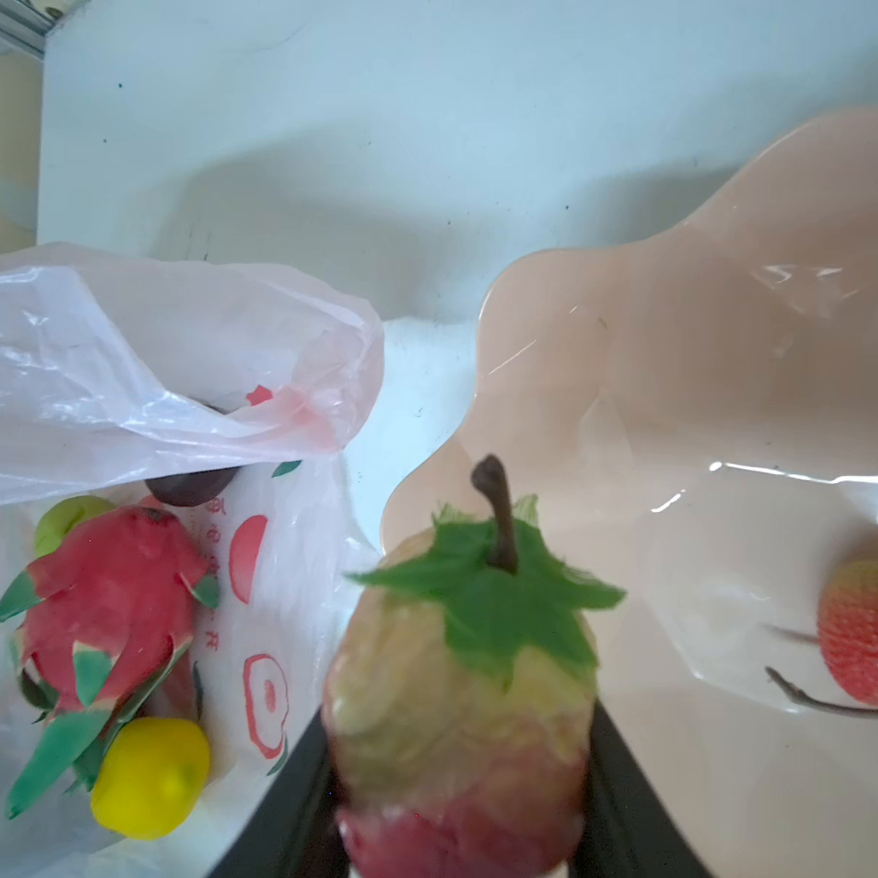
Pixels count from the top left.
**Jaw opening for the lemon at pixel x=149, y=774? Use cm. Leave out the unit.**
6.3

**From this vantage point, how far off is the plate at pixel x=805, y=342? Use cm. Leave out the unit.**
16.6

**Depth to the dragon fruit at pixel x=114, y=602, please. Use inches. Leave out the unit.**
11.6

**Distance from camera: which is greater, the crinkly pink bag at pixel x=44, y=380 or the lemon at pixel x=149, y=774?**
lemon

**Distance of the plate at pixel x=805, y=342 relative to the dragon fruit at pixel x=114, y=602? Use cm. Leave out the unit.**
36.9

